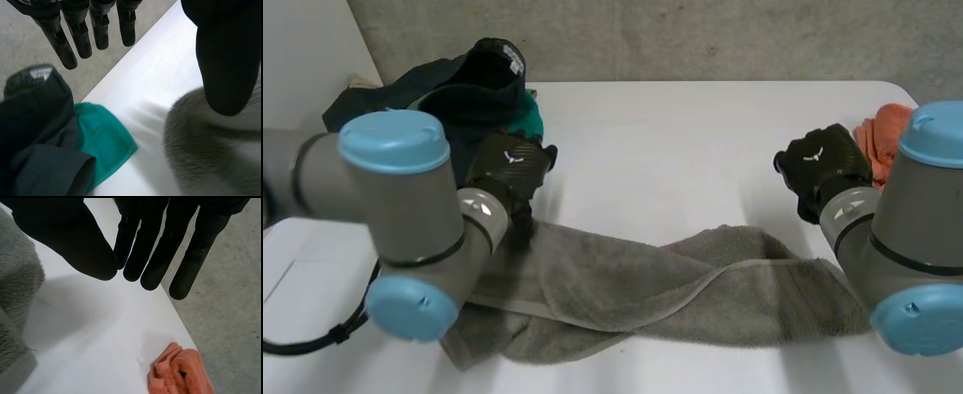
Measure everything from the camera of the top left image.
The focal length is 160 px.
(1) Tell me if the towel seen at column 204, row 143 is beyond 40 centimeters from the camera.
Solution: nope
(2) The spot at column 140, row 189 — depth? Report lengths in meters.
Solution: 0.187 meters
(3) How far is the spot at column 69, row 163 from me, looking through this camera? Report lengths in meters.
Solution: 0.212 meters
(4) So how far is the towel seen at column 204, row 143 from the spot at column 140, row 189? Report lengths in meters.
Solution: 0.091 meters
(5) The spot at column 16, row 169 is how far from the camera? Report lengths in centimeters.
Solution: 22.3 centimeters
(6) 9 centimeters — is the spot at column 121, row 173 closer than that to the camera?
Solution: nope
